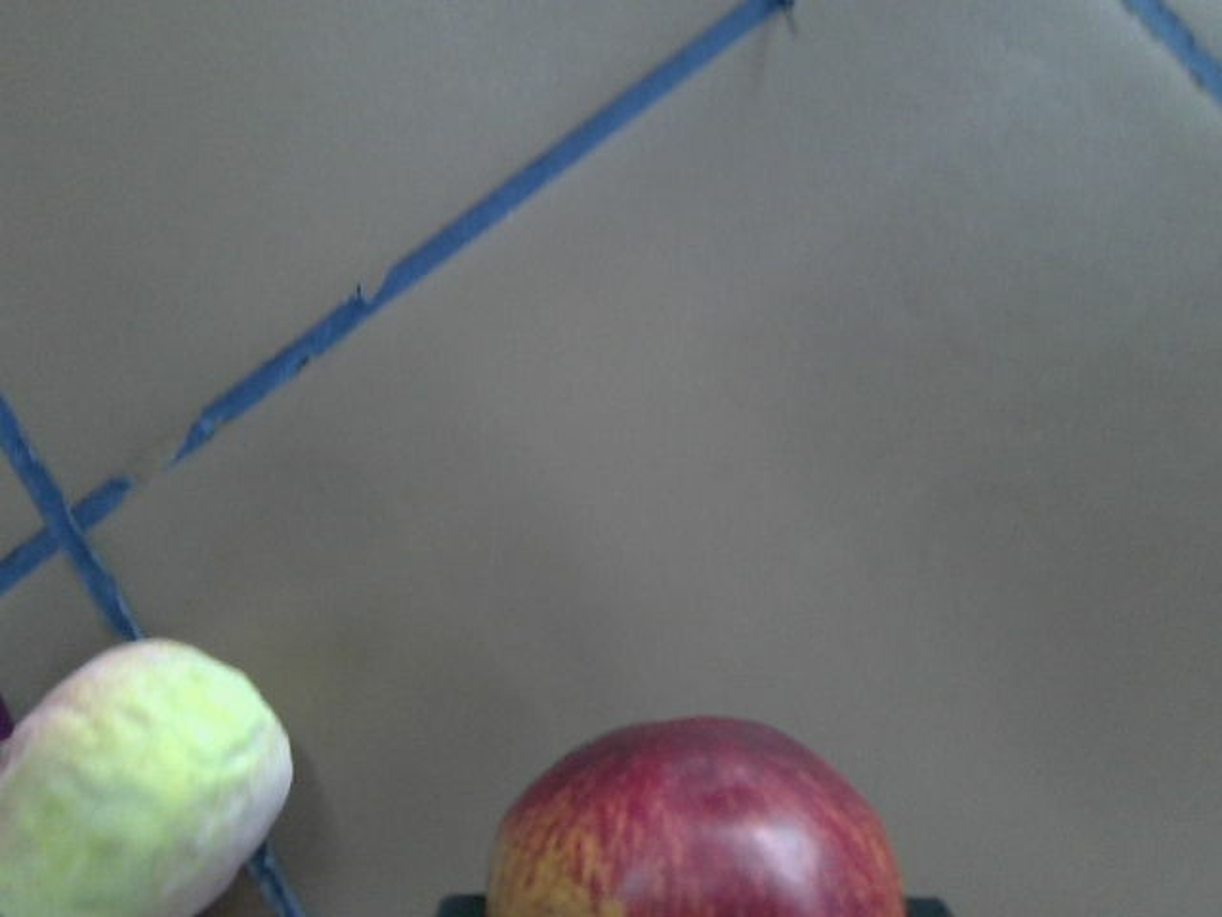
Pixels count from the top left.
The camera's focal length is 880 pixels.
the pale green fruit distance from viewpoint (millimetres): 222
